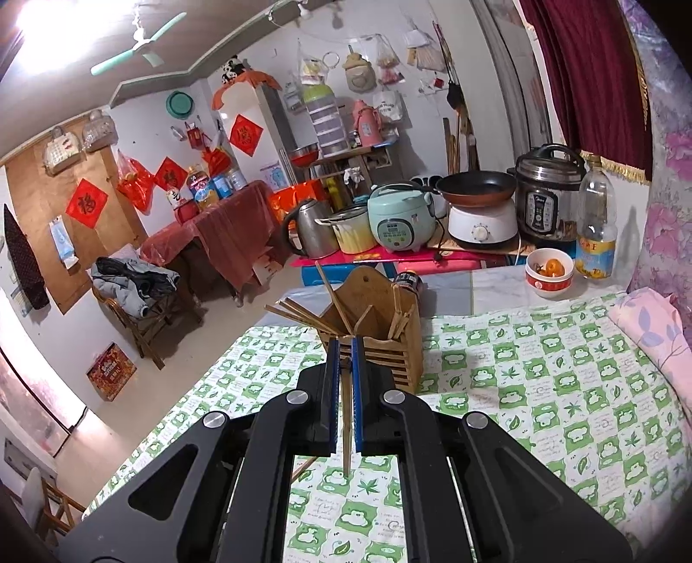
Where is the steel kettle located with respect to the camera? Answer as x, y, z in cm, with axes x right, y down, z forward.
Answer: (-13.9, -17.2, 98.9)
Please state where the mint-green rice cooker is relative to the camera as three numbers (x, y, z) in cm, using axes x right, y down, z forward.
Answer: (16.3, -16.6, 76.7)
